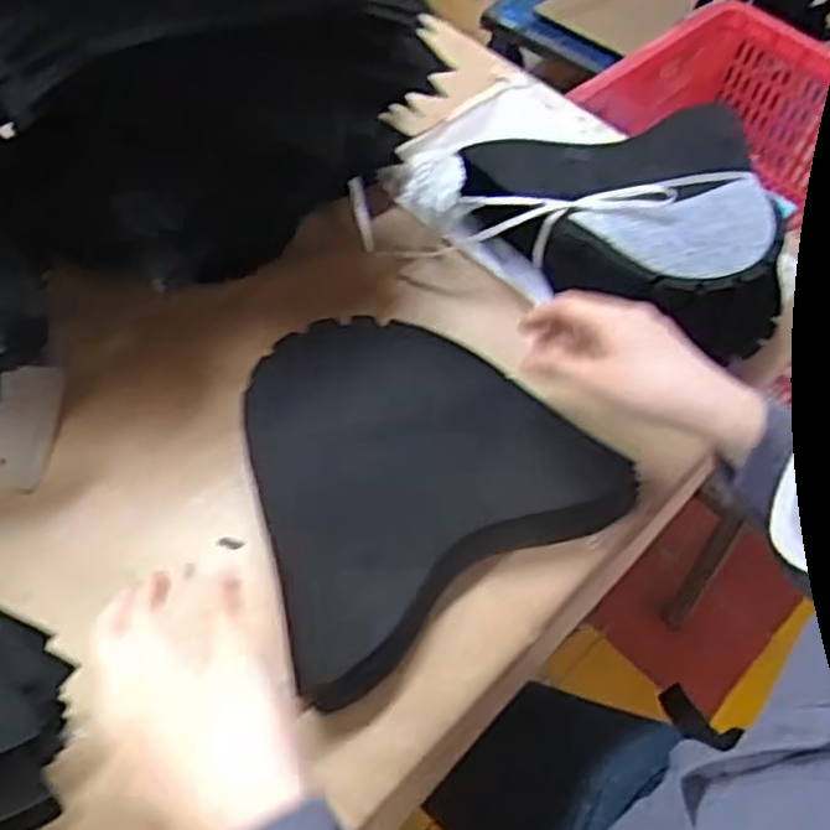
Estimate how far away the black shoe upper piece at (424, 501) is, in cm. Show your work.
Edge pixels: (298, 693), (632, 462)
Physical size ≈ 27.3 cm
Size in the image = √((632 − 298)² + (693 − 462)²) = 406 px
Focal length ≈ 880 px
Depth = focal length × physical size / size in the image = 880 × 27.3 / 406 = 59.2 cm
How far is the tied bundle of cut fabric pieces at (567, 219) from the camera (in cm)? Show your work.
Edge pixels: (408, 173), (775, 328)
Physical size ≈ 32.9 cm
Size in the image = √((775 − 408)² + (328 − 173)²) = 398 px
Depth = focal length × physical size / size in the image = 880 × 32.9 / 398 = 72.7 cm
